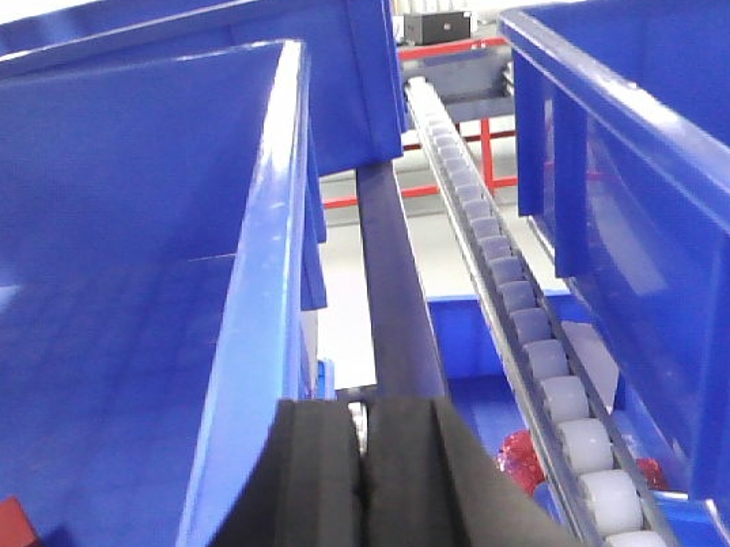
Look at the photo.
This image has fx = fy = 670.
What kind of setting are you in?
I'm at what looks like a storage rack with blue plastic bins and metal rails.
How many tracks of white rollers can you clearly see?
I can clearly see one track of white rollers.
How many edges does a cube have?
A cube has twelve edges.
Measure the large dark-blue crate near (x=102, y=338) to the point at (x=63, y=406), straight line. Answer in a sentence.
I get 73 millimeters.
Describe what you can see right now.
Large blue plastic bins stand on either side of a dark bar and a metal track of white rollers, with red items lower down and dark gripper fingers at the bottom edge.
